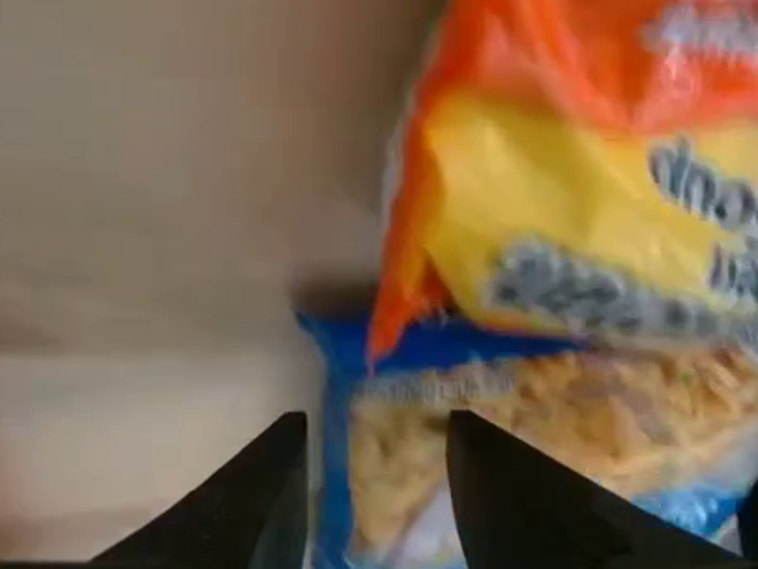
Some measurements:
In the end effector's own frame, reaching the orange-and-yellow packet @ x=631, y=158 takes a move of 3 centimeters right, 5 centimeters up and 1 centimeter back.
